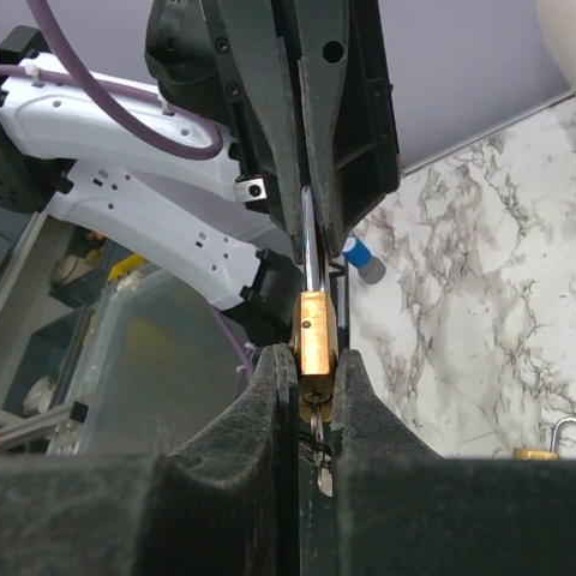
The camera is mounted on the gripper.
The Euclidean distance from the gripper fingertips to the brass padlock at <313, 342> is 1.5 centimetres.
